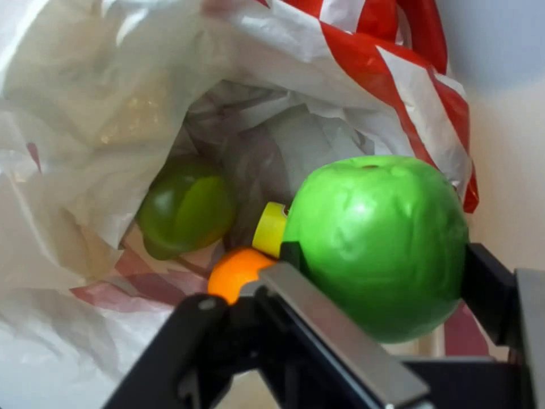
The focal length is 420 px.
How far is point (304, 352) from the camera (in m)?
0.094
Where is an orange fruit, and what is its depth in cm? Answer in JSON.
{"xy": [234, 273], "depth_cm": 29.2}
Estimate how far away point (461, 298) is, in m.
0.167
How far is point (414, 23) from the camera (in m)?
0.246
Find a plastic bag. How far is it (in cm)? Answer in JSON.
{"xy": [307, 83], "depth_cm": 22.4}
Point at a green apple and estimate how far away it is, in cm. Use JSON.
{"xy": [186, 215], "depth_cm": 26.0}
